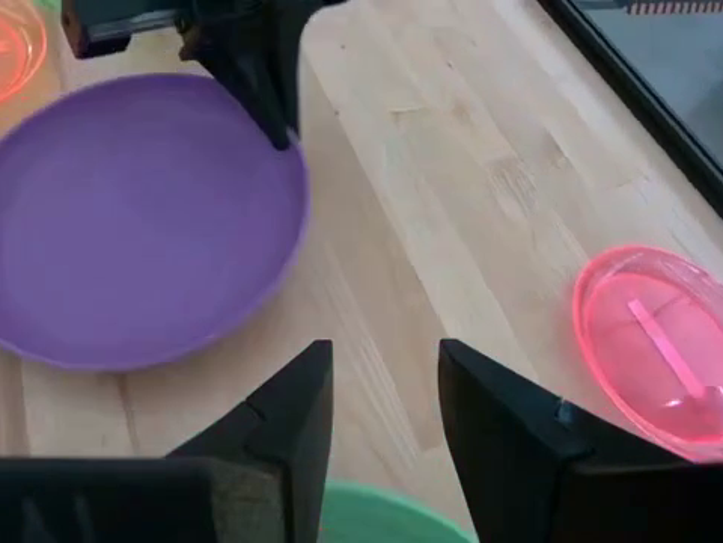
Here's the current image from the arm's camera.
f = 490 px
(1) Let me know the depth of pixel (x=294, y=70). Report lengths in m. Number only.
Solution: 0.280
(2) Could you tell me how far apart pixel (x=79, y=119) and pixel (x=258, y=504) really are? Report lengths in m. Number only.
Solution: 0.320
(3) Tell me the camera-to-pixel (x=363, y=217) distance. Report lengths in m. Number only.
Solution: 0.338
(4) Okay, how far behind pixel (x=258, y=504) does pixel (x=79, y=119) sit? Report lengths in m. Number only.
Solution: 0.248
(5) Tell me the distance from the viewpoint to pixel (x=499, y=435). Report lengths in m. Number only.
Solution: 0.075
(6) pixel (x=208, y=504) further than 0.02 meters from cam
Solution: yes
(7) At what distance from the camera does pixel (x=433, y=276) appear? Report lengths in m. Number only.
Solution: 0.328
